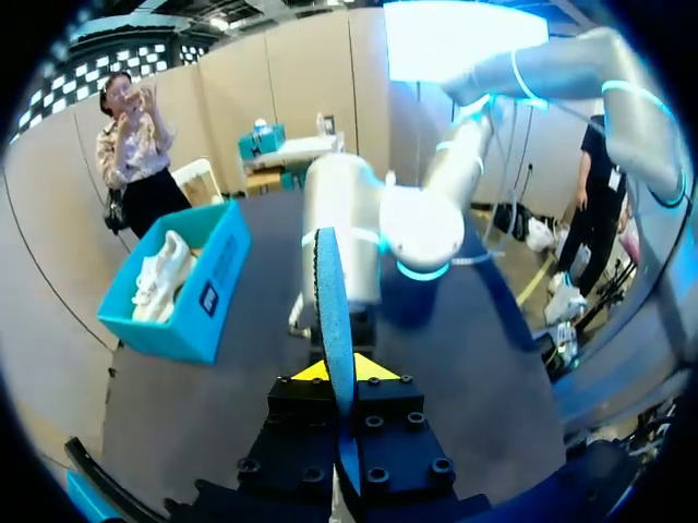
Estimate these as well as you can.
1. Could you estimate how far the point at (459,270) is from the camera?
49.5cm
2. Tell me the depth offset from the point at (489,347) to the point at (212,134).
153.4cm
3. Is the point at (452,400) farther from the camera than the point at (476,278)?
No
4. How far off is the point at (271,179) from whoever took this picture?
158.3cm
5. Estimate how far from the lens the point at (440,403) is.
29.9cm
